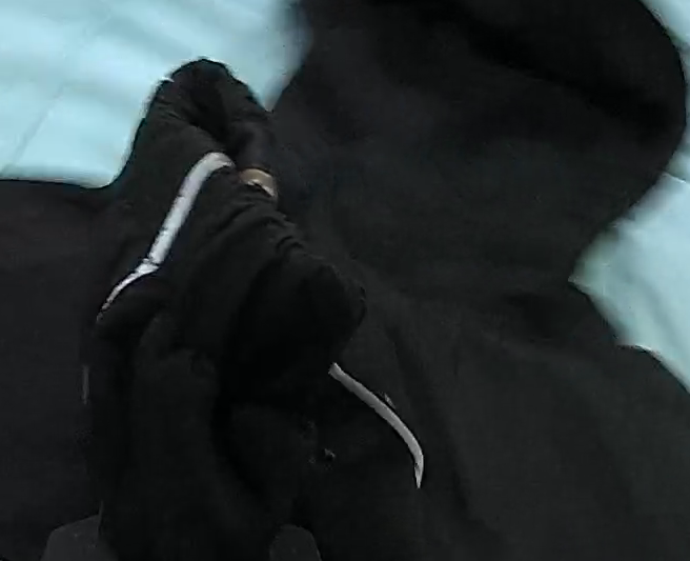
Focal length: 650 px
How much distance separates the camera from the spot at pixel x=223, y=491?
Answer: 83 millimetres, roughly.
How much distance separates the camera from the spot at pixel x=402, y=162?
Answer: 364 millimetres, roughly.
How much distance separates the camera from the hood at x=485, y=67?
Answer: 405 millimetres, roughly.
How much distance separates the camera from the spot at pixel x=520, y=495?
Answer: 257 millimetres, roughly.
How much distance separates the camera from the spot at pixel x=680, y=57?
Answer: 387 millimetres, roughly.
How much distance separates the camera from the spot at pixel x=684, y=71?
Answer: 388 millimetres, roughly.
